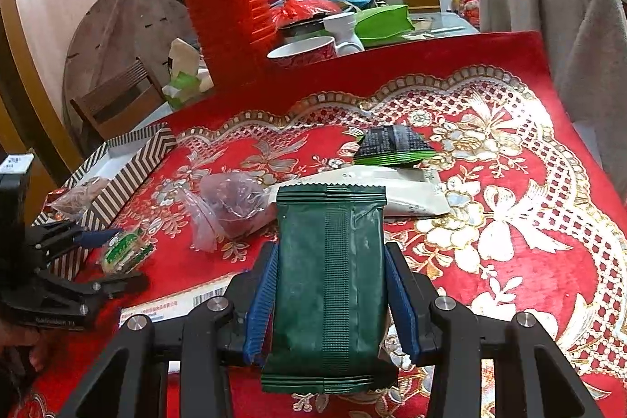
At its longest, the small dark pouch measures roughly 6 centimetres.
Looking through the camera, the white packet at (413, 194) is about 20 centimetres away.
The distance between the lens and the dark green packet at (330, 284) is 10 centimetres.
